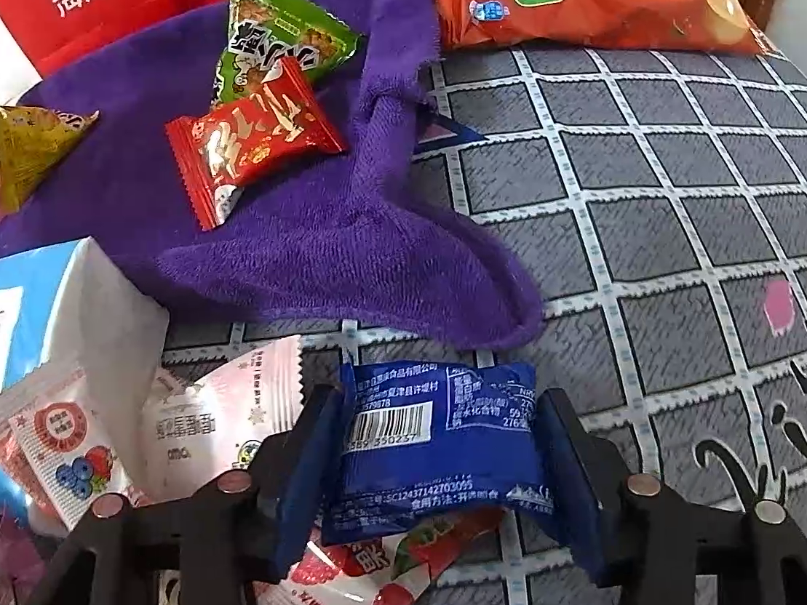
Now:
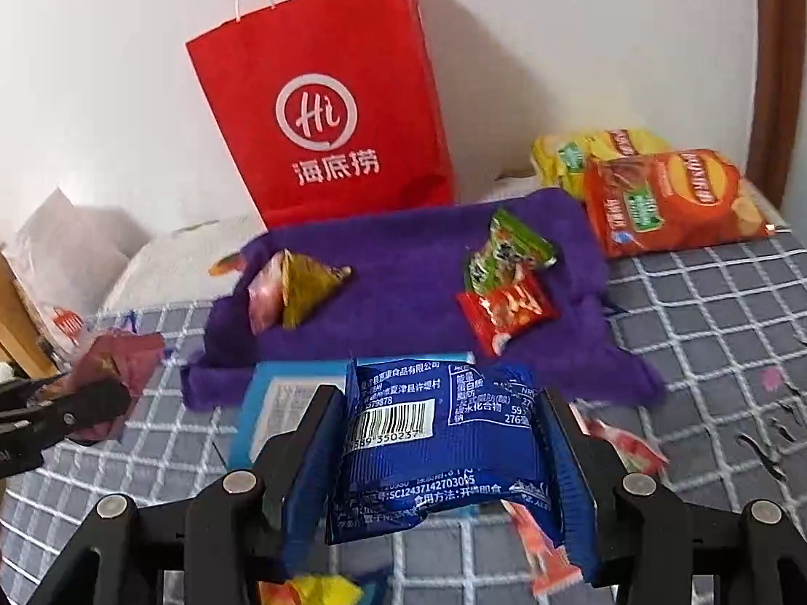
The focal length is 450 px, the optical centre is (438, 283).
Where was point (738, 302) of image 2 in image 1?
[711, 142]
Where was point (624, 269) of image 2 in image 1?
[494, 67]
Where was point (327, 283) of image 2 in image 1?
[59, 141]
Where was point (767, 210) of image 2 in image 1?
[750, 28]
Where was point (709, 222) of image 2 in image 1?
[657, 7]
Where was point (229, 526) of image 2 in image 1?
on the gripper
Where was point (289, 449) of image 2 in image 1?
on the gripper
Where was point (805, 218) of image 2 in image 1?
[794, 65]
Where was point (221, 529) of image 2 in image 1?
on the gripper
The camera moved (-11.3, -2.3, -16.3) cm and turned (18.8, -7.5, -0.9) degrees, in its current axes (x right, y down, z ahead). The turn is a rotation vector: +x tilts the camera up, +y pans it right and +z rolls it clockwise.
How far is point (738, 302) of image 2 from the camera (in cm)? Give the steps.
Same point in image 1: (711, 142)
Lens distortion: too large to triangulate
Estimated depth: about 33.1 cm
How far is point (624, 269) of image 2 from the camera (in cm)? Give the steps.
Same point in image 1: (494, 67)
Lens distortion: too large to triangulate
Estimated depth: about 38.4 cm
